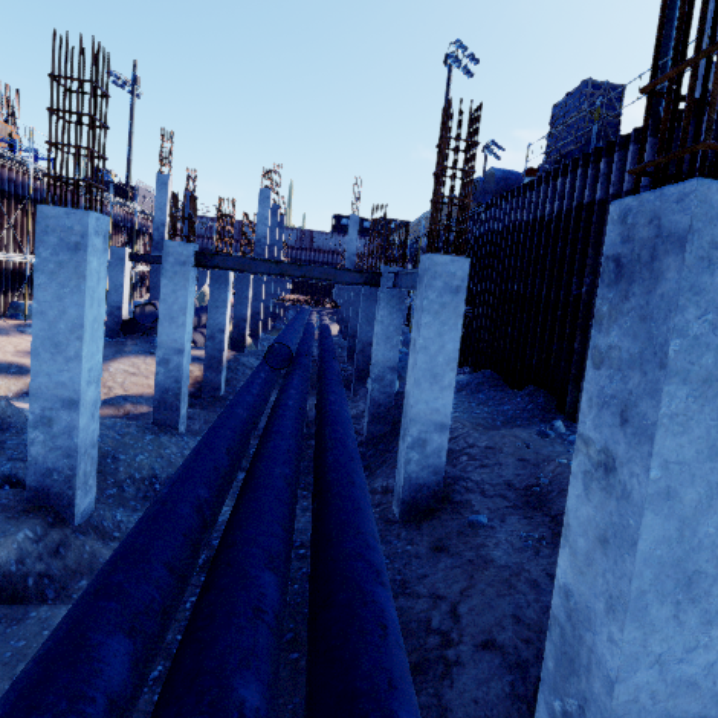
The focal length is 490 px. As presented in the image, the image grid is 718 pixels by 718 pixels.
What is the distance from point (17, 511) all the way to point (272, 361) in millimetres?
6976

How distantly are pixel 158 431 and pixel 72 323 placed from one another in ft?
17.3

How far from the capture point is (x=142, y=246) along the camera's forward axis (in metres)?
39.3

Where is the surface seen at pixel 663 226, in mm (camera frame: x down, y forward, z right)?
(-586, 2031, 1352)

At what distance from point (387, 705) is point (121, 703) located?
1480mm

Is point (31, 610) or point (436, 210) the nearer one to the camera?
point (31, 610)

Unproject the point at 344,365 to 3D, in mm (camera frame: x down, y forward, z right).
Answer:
(256, 21561, -538)

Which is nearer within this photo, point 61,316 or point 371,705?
point 371,705

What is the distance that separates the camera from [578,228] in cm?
1130

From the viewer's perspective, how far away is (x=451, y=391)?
711 centimetres

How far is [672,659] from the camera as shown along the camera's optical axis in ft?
7.16

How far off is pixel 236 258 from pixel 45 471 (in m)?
6.31

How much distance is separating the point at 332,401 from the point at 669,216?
795 centimetres

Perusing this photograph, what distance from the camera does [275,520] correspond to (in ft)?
15.7

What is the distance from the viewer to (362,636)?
3239mm

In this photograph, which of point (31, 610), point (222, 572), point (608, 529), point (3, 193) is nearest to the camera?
point (608, 529)

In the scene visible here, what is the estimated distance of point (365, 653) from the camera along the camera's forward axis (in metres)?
3.09

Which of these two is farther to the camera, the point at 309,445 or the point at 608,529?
the point at 309,445

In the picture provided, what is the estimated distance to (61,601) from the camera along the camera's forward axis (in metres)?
6.10

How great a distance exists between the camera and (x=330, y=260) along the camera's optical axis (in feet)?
182

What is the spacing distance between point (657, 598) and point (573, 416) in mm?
9542

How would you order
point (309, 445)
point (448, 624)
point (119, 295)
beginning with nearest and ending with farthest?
point (448, 624) → point (309, 445) → point (119, 295)

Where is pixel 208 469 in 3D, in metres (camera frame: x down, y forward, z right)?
(1.25, 5.82, -1.69)
